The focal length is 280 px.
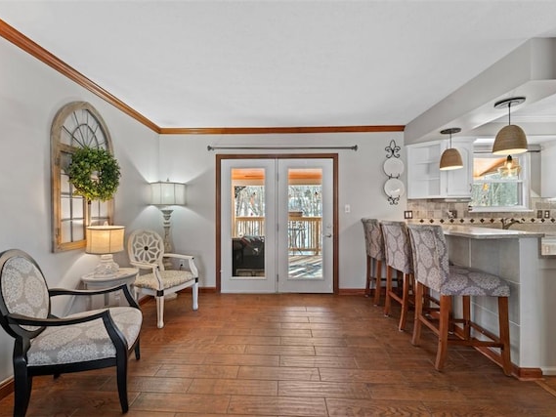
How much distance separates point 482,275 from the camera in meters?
2.17

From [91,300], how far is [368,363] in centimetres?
238

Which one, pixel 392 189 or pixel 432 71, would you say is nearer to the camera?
pixel 432 71

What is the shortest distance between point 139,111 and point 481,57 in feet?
11.3

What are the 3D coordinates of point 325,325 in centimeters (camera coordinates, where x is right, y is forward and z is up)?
(50, 297, -122)

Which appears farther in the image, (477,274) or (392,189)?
(392,189)

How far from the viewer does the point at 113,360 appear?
1692mm

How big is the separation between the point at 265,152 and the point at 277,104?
1.01m

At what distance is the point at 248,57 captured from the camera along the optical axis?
2.16 metres

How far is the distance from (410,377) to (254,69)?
2.67 metres

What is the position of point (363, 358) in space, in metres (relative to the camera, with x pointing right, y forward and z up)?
(0.69, 2.32, -1.23)

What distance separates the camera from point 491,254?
2.35 meters

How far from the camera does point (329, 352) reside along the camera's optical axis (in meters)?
2.43

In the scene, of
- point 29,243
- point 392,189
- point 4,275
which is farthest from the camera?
point 392,189

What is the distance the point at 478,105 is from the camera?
248 cm

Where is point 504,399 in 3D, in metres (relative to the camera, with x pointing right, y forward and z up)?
(1.48, 1.86, -1.25)

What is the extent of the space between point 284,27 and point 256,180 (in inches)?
96.2

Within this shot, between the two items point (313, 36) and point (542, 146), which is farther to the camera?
point (542, 146)

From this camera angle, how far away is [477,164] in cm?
416

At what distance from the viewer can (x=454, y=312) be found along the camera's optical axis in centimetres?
283

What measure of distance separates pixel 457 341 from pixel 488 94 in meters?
2.00

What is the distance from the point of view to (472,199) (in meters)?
4.13

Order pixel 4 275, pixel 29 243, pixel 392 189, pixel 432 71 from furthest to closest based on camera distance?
pixel 392 189, pixel 432 71, pixel 29 243, pixel 4 275
